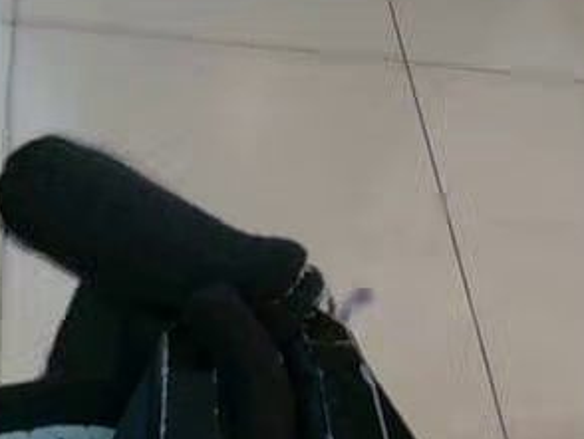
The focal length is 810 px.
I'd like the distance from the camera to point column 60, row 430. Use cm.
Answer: 11.2 cm
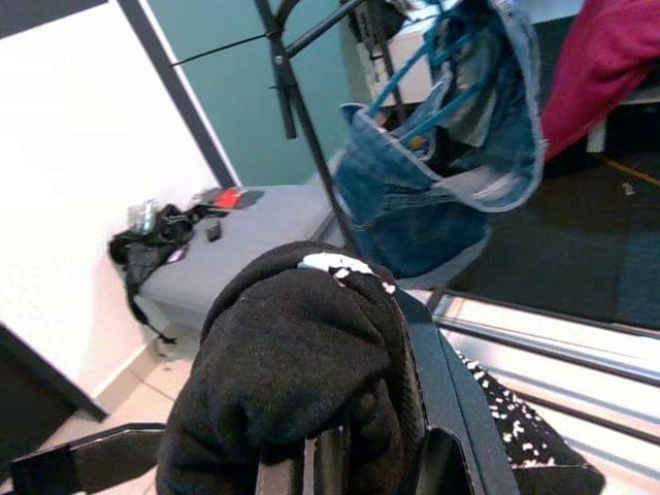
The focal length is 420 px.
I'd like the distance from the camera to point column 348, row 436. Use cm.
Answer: 6.7 cm
